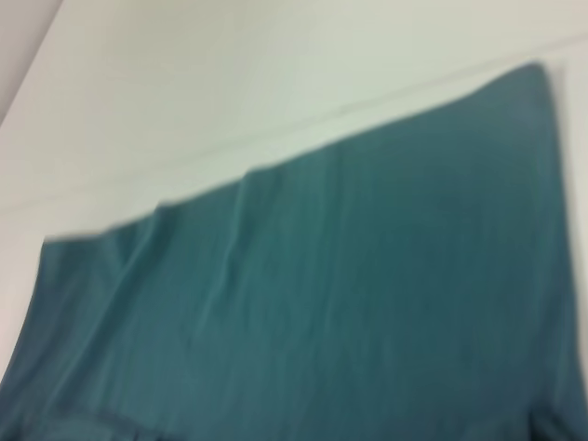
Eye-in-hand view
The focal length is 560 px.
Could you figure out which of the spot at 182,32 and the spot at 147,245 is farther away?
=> The spot at 182,32
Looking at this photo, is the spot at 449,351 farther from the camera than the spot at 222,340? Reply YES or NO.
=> NO
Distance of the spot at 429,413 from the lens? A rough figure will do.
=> 30 centimetres
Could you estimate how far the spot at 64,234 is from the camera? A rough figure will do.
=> 63 centimetres
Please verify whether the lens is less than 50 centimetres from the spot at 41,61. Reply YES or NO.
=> NO
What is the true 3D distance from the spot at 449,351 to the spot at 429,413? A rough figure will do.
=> 3 centimetres
